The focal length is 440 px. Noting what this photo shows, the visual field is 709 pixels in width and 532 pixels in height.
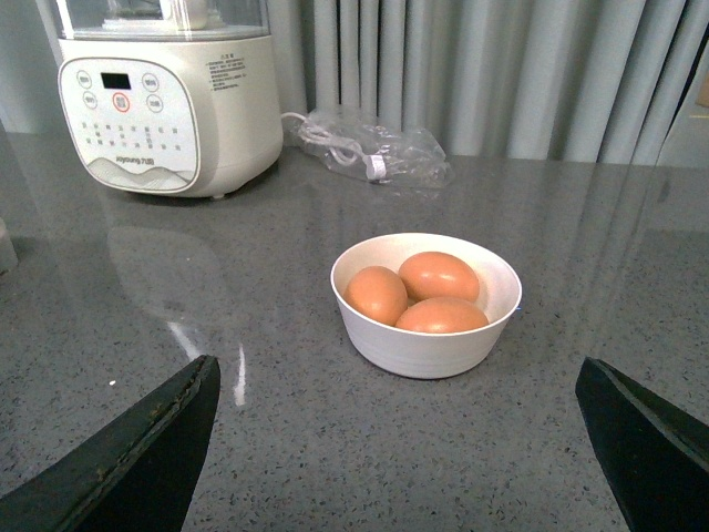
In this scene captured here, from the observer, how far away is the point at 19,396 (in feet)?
0.819

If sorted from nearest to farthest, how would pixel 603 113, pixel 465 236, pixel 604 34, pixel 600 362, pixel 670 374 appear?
pixel 600 362 < pixel 670 374 < pixel 465 236 < pixel 604 34 < pixel 603 113

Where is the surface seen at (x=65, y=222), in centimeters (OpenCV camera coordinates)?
(-29.8, -5.1, 45.0)

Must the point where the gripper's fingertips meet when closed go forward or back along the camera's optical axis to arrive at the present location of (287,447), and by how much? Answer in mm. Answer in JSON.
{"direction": "forward", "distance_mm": 122}

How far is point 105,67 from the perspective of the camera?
0.401m

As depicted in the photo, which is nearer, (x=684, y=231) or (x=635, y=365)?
(x=635, y=365)

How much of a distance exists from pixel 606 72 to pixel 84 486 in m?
0.701

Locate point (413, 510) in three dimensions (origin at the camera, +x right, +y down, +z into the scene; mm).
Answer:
(26, 106, 194)

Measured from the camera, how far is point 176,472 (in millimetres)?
81

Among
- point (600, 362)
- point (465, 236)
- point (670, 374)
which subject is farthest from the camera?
point (465, 236)

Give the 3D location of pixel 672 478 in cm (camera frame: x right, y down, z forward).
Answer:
(5.4, 3.5, 7.4)

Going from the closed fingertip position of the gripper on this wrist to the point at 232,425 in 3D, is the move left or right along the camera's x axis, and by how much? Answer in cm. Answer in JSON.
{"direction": "left", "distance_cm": 7.3}

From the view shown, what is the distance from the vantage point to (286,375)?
264mm

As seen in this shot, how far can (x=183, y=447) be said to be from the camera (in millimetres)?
83

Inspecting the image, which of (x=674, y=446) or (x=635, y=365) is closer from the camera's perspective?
(x=674, y=446)

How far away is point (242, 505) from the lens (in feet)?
0.643

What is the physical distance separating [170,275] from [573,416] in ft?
1.011

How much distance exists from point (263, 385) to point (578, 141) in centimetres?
59.6

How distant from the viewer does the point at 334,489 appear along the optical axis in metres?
0.202

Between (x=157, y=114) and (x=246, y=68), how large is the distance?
10.1cm

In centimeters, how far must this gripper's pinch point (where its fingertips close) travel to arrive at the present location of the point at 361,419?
14.8

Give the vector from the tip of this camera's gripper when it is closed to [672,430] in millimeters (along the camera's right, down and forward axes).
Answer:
(46, 5, -26)

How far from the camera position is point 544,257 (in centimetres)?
39.2

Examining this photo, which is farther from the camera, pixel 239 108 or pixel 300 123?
pixel 300 123

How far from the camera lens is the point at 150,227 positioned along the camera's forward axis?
1.434 feet

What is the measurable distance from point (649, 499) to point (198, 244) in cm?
39.0

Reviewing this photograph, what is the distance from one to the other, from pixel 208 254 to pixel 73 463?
34.1 centimetres
